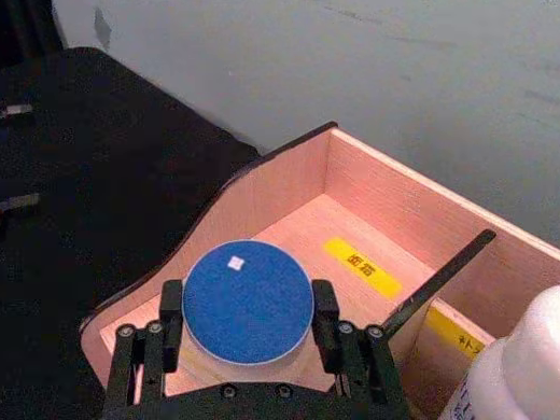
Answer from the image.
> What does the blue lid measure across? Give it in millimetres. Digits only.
46
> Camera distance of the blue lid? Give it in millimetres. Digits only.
151
